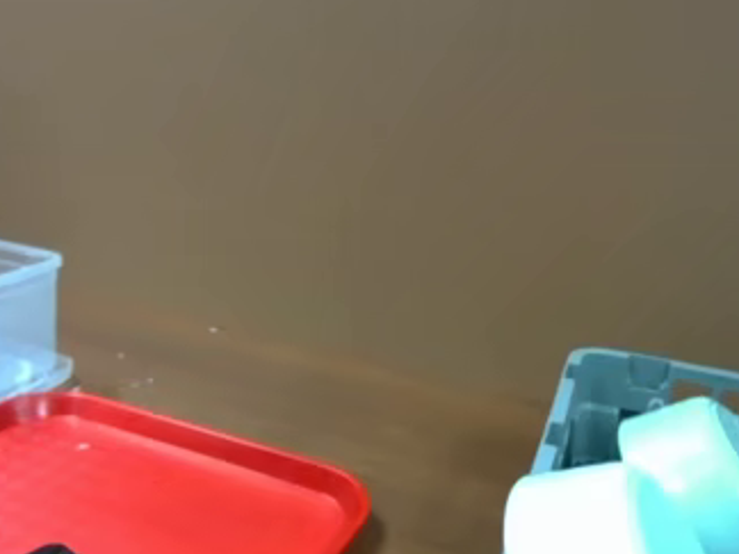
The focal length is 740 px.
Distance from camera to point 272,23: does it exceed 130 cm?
no
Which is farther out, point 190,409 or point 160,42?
point 160,42
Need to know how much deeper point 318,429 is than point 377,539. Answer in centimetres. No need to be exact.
~13 cm
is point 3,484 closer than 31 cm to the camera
no
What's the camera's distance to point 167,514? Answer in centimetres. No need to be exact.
~47 cm
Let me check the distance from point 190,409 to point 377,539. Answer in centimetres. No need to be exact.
~22 cm
